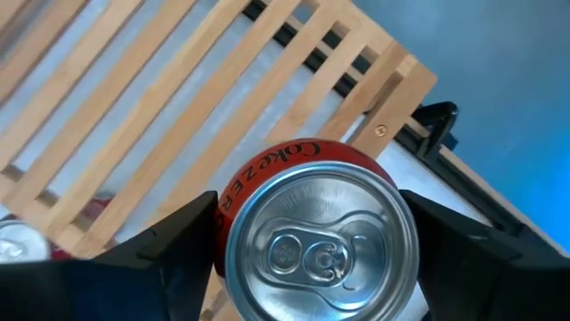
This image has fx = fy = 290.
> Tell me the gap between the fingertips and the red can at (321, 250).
roughly 1.1 inches
